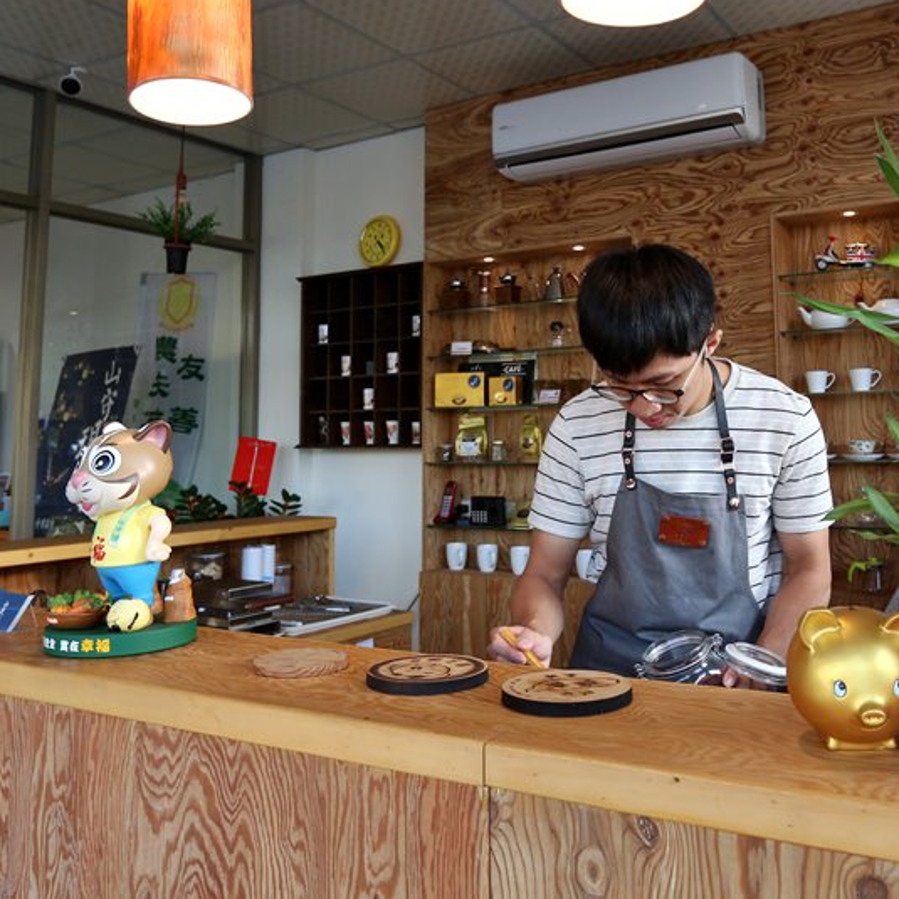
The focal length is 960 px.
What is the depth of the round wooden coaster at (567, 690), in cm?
112.3
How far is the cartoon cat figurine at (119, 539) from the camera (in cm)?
150.1
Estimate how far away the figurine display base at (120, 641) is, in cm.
144.9
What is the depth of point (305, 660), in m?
1.356
